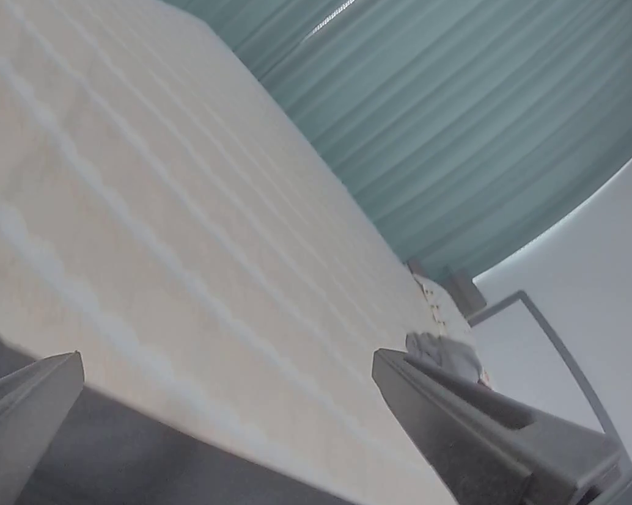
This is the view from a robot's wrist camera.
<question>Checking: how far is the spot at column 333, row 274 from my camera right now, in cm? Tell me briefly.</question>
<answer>The estimated depth of the spot at column 333, row 274 from the camera is 51.7 cm.</answer>
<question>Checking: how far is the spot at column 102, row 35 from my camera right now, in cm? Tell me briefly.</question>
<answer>The estimated depth of the spot at column 102, row 35 from the camera is 27.3 cm.</answer>
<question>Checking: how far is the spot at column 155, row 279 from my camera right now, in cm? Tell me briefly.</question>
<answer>The estimated depth of the spot at column 155, row 279 from the camera is 18.8 cm.</answer>
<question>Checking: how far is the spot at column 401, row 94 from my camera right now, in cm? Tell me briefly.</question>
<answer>The estimated depth of the spot at column 401, row 94 from the camera is 143.8 cm.</answer>
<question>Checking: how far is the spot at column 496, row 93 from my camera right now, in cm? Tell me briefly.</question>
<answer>The estimated depth of the spot at column 496, row 93 from the camera is 141.9 cm.</answer>
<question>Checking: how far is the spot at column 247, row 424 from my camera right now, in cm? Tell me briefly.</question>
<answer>The estimated depth of the spot at column 247, row 424 from the camera is 19.8 cm.</answer>
